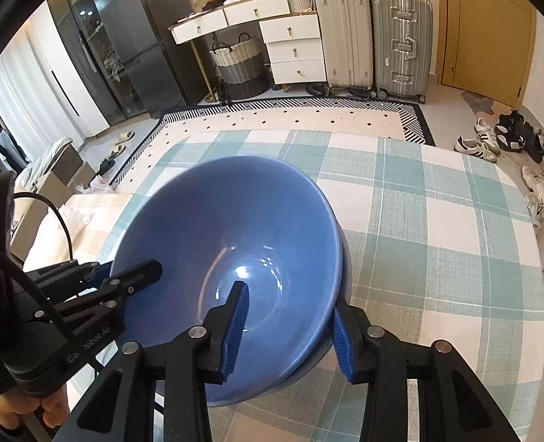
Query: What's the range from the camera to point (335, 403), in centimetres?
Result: 14.6 cm
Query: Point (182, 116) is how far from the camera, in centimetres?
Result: 154.4 cm
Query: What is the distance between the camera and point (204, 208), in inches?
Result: 7.5 in
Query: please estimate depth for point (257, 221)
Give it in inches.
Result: 7.3 in
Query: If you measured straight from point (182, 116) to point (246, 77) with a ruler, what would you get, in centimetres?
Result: 56.9 cm
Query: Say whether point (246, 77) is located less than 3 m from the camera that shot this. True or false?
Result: True
